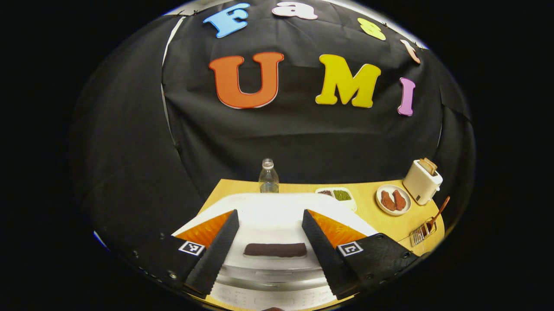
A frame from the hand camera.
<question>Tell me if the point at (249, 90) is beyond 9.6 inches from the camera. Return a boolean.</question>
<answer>True</answer>
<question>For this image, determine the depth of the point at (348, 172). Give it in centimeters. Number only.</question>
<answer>76.2</answer>
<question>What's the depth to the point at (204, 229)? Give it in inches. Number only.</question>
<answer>3.9</answer>
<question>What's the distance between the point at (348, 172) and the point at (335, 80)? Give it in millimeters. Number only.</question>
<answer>591</answer>
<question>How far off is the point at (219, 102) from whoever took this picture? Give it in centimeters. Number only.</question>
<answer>54.6</answer>
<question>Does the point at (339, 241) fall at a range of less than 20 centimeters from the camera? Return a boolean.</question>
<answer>True</answer>
